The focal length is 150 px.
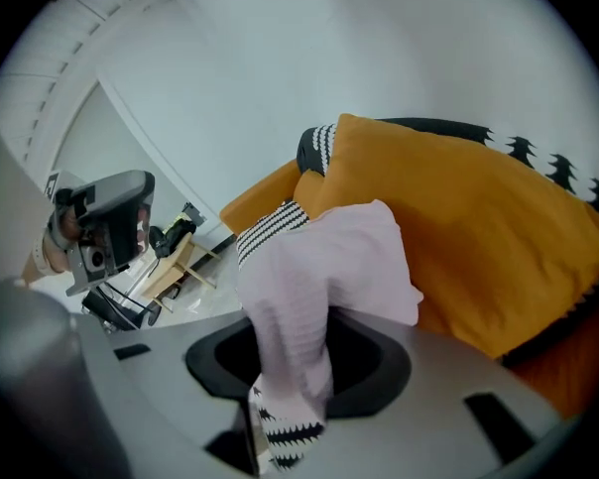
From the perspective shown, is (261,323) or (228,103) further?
(228,103)

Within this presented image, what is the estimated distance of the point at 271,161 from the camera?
1.214 m

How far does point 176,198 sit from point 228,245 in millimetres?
831

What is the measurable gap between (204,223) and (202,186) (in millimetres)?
456

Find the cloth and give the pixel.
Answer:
[318,269]

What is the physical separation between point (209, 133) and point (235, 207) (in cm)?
74.7

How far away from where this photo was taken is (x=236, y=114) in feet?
2.855

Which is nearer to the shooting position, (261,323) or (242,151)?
(261,323)

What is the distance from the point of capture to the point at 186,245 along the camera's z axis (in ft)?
4.142

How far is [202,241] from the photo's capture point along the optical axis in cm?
160.2

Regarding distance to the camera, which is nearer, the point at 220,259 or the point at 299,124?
the point at 299,124

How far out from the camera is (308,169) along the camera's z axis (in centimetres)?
72.3

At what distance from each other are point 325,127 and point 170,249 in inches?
63.74

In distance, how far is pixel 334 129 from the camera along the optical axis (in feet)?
1.394

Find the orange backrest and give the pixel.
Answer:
[472,242]

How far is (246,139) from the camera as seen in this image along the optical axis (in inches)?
40.25

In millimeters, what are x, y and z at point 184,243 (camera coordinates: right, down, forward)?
(-1098, 44, 1230)

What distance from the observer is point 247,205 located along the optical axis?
2.554 ft

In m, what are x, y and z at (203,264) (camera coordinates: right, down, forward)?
(-1.284, 0.340, 1.801)
